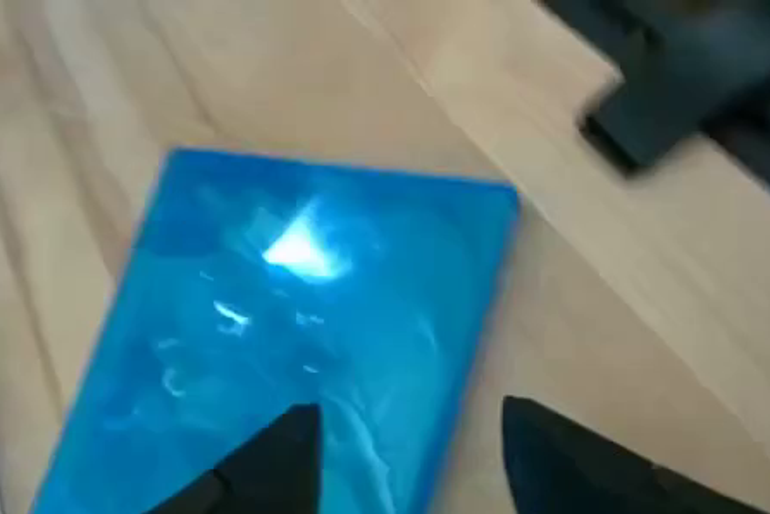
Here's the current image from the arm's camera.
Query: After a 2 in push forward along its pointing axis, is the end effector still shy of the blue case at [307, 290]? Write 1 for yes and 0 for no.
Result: 1
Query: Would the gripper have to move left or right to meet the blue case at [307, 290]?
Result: From what I can see, left.
